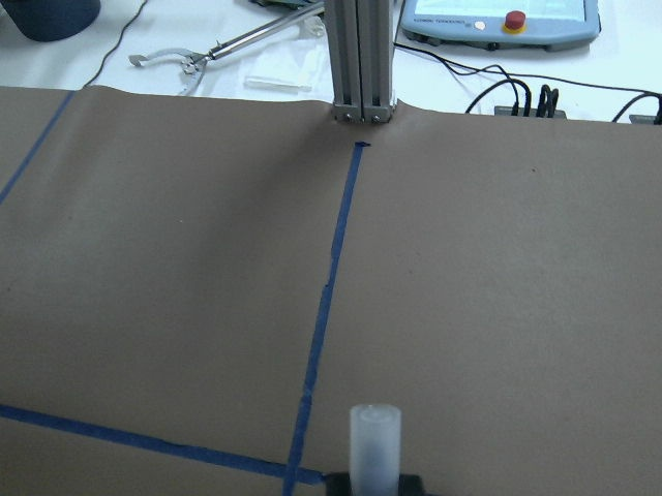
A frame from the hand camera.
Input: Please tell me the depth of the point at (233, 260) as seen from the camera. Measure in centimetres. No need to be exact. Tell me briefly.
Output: The point at (233, 260) lies at roughly 47 centimetres from the camera.
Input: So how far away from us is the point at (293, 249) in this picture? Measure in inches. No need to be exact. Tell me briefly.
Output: From the lens, the point at (293, 249) is about 19 inches away.
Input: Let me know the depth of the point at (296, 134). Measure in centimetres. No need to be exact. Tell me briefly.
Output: From where the picture was taken, the point at (296, 134) is about 55 centimetres away.
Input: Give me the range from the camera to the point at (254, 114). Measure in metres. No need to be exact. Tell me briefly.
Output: The depth of the point at (254, 114) is 0.58 metres.
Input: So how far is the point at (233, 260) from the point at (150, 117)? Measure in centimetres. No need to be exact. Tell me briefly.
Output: Measured point to point, the point at (233, 260) and the point at (150, 117) are 25 centimetres apart.
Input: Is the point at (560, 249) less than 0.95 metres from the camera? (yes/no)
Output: yes
